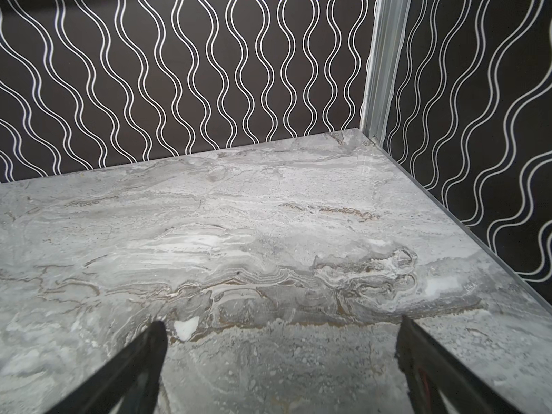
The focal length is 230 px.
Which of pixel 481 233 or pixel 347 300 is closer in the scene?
pixel 347 300

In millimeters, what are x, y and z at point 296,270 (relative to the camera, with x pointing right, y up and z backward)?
(21, -61, -237)

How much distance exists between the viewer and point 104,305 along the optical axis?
23.0cm

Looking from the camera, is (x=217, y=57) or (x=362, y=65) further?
(x=362, y=65)

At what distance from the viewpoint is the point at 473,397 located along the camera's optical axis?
0.059 m

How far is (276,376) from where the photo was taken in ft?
0.570

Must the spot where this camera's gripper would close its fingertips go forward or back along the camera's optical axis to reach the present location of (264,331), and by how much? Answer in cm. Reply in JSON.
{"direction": "forward", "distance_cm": 10.3}

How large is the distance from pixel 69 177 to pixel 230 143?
0.279m

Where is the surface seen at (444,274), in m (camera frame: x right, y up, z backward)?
(0.163, -0.061, -0.218)

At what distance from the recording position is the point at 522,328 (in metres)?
0.179

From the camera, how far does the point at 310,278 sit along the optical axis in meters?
0.230

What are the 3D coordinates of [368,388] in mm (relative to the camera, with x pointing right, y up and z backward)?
(66, -119, -163)

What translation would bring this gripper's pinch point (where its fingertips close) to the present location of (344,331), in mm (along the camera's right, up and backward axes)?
(54, -48, -96)

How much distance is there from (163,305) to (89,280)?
96mm

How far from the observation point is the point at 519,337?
0.576 ft

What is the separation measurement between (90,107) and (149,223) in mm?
255

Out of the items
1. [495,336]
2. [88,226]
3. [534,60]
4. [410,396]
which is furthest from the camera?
[88,226]

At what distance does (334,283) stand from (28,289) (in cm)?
31.2

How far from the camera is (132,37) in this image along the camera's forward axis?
360 millimetres

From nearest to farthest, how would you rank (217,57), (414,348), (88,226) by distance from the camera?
(414,348) < (88,226) < (217,57)

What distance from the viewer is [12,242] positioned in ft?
1.002

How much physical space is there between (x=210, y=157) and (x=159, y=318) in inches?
10.65

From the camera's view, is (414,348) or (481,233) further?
(481,233)

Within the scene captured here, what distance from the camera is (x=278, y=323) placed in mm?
201

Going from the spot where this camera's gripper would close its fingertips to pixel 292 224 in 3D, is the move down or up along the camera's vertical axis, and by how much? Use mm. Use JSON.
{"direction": "up", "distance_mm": 29}

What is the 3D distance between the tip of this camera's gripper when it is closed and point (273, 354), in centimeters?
10.8

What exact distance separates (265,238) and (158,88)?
320mm
